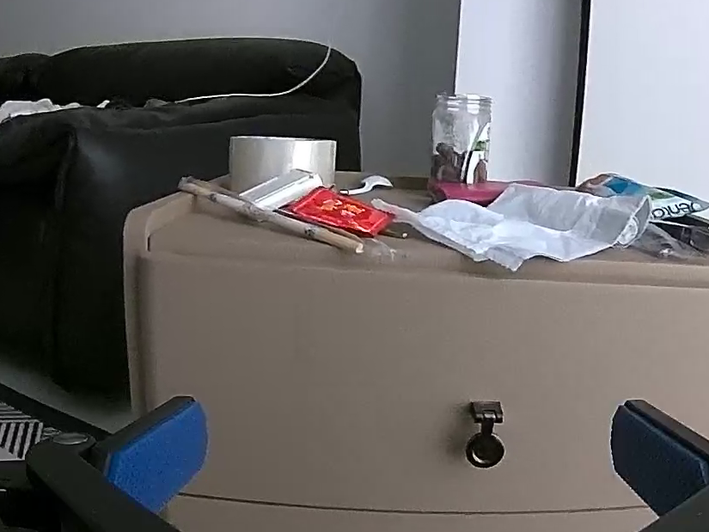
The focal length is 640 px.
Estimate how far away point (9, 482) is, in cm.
8.3
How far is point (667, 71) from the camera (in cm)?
107.5
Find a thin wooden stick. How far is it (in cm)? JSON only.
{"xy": [270, 215], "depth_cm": 41.0}
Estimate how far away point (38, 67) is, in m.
1.983
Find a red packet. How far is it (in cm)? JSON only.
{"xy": [335, 212], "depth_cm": 41.4}
